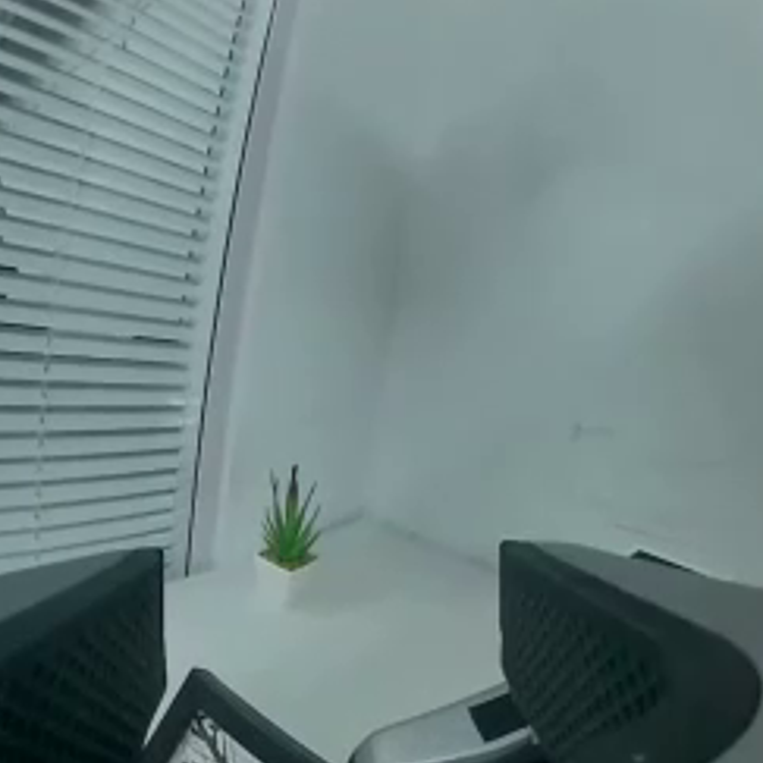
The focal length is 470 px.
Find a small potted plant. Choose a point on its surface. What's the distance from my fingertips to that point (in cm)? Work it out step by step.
Where the fingertips would meet: at (382, 533), depth ≈ 11.0 cm
Small potted plant: at (287, 547), depth ≈ 45.9 cm
Forward = object depth − fingertip depth = 45.9 − 11.0 = 34.9 cm
Right of the fingertips ≈ -7.3 cm
Down from the fingertips ≈ 18.7 cm
Straight-line distance = √(forward² + right² + down²) = √(34.9² + (-7.3)² + 18.7²) = 40.3 cm
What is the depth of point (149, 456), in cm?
46.4
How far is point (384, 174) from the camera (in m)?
0.682
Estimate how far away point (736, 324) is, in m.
0.436
